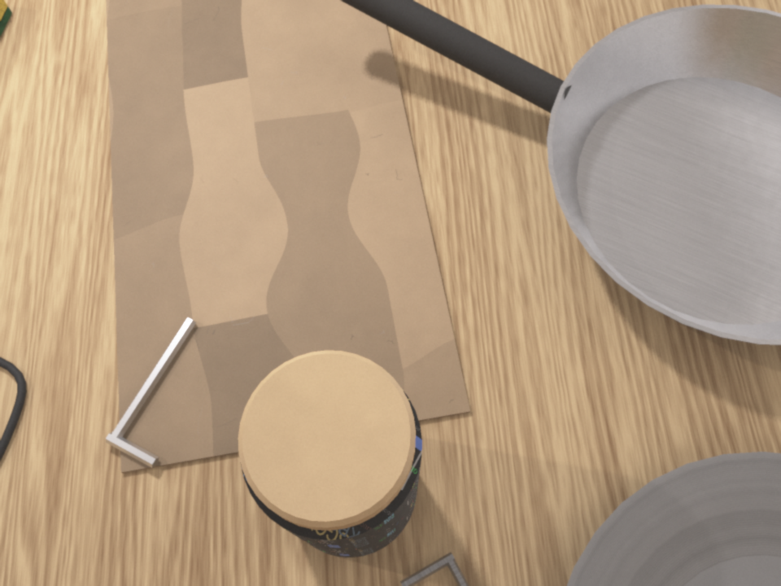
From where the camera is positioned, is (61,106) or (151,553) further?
(61,106)

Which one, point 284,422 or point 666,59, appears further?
point 666,59

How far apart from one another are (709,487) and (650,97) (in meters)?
0.27

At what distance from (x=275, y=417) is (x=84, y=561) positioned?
203 millimetres

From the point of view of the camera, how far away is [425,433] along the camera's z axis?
43.4 cm

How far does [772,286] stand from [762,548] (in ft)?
0.52

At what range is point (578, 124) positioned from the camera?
1.621ft

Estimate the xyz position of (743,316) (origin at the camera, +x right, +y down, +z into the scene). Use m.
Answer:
(0.216, 0.014, 0.455)

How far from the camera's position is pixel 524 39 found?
0.54 metres

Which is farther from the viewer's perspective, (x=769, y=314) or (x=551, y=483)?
(x=769, y=314)

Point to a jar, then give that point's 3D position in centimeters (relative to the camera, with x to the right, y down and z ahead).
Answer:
(333, 452), at (-2.2, 6.0, 28.0)

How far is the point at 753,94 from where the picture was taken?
518 millimetres

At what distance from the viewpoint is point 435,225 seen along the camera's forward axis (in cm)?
48.7

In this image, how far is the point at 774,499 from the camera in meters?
0.40

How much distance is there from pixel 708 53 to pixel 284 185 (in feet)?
1.00

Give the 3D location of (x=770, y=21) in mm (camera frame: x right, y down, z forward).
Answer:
(253, -181, 495)

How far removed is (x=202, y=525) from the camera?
0.42 m

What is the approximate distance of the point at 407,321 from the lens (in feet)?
1.50
